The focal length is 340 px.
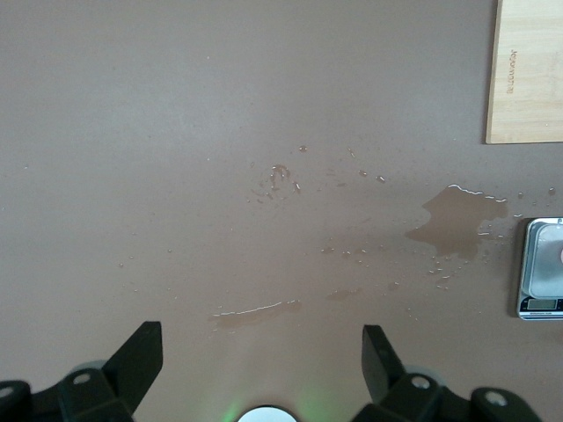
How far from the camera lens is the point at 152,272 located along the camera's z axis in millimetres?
674

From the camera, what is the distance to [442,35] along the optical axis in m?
0.577

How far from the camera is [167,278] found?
675mm

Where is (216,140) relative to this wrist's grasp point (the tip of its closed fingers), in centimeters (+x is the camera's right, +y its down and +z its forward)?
(-11.2, -19.8, 45.4)

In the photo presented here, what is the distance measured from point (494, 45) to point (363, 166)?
0.297 m

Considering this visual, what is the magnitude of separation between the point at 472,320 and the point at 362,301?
0.229 m

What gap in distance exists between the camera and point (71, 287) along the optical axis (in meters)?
0.682

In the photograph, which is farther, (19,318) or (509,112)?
(19,318)

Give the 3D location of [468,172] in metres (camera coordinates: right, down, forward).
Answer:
(0.339, -0.077, 0.623)

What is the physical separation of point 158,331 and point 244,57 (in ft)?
1.784

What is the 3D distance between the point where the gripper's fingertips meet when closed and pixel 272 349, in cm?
58.2

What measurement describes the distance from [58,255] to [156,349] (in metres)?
0.654

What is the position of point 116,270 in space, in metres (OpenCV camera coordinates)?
(-0.333, 0.110, 0.673)

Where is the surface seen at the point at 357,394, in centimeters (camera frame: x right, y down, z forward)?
(15.6, 38.3, 72.3)

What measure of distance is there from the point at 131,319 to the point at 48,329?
0.583 ft

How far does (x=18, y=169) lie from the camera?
63.4cm

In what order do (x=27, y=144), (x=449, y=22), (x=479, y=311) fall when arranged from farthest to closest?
1. (x=479, y=311)
2. (x=27, y=144)
3. (x=449, y=22)

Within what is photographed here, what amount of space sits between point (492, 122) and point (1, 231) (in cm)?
94.3

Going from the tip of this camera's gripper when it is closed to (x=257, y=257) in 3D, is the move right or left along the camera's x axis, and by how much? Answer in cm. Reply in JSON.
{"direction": "left", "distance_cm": 4.2}

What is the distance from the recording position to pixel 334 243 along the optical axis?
0.656 m

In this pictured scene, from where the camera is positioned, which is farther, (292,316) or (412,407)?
(292,316)

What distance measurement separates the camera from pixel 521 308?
2.144ft

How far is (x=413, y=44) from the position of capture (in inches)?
22.84

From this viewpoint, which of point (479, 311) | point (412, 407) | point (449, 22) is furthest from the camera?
point (479, 311)

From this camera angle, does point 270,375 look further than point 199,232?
Yes

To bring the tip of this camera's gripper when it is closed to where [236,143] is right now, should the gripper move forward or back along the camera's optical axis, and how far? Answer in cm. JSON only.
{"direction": "forward", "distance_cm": 45.5}

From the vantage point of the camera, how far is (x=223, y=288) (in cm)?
67.8
